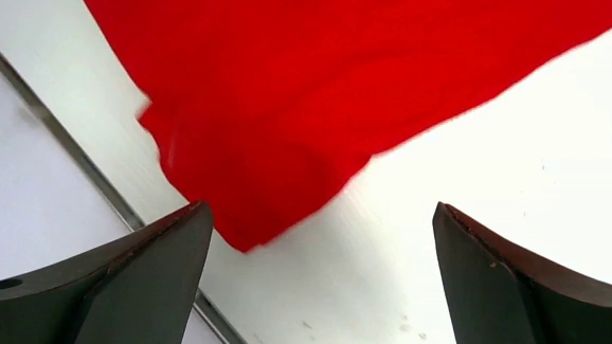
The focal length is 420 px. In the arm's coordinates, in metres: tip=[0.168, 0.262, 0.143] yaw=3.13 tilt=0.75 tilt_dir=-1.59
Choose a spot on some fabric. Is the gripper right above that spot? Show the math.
Fabric: pixel (292, 37)
Going straight down, the gripper lands at: (327, 163)
Gap right in the picture: about -0.023 m
Gap up in the picture: about 0.081 m
Picture right, in the arm's axes = (cos(yaw), sin(yaw)) = (cos(3.13), sin(3.13)) = (-1.000, 0.012)
Picture up, in the arm's axes = (-sin(yaw), cos(yaw)) = (-0.012, -1.000)
Move = gap right * picture right + gap up * picture up = -0.023 * (-1.000, 0.012) + 0.081 * (-0.012, -1.000) = (0.022, -0.081) m
Target = tip + move = (0.168, 0.262) + (0.022, -0.081) = (0.190, 0.181) m
Length of the move = sqrt(0.022^2 + (-0.081)^2) = 0.084 m
Lined up (within 0.02 m)? 0.084 >= 0.02, so no
